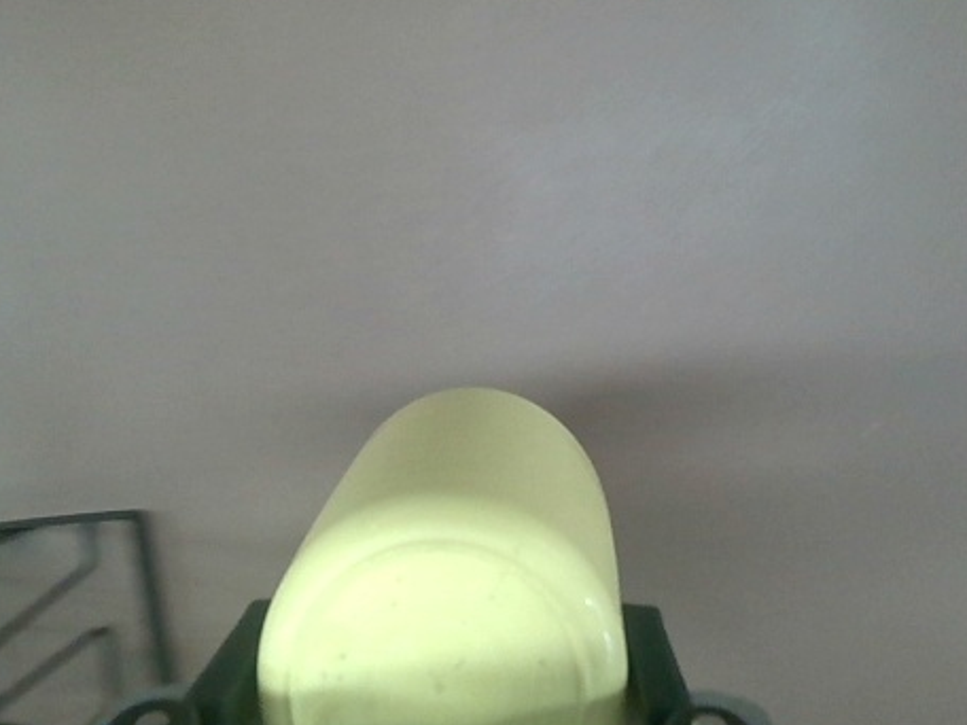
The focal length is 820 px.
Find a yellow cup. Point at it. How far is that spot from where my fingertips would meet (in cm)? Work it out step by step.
Where the fingertips would meet: pixel (460, 643), depth ~ 16.4 cm
Yellow cup: pixel (446, 653), depth ~ 11.8 cm
Forward = object depth - fingertip depth = 11.8 - 16.4 = -4.6 cm
Right of the fingertips ~ 0.1 cm
Down from the fingertips ~ -1.5 cm
Distance = sqrt(forward**2 + right**2 + down**2) = sqrt((-4.6)**2 + 0.1**2 + (-1.5)**2) = 4.8 cm
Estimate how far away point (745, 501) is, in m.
0.356
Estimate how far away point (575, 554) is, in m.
0.123
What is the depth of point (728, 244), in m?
0.347
